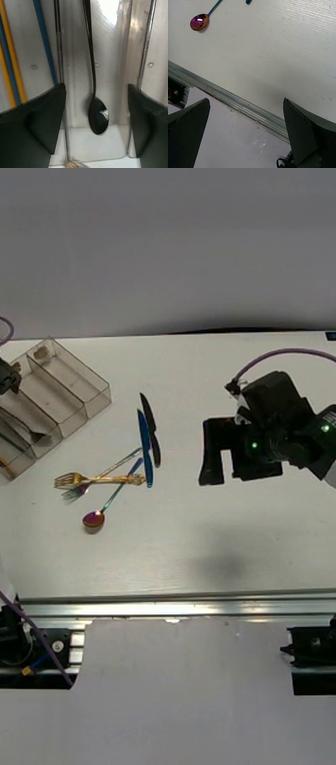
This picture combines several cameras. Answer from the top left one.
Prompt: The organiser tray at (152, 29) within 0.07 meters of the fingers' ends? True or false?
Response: false

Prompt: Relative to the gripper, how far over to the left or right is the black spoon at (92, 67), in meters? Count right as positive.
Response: -0.008

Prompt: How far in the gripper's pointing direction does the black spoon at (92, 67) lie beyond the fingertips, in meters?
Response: 0.059

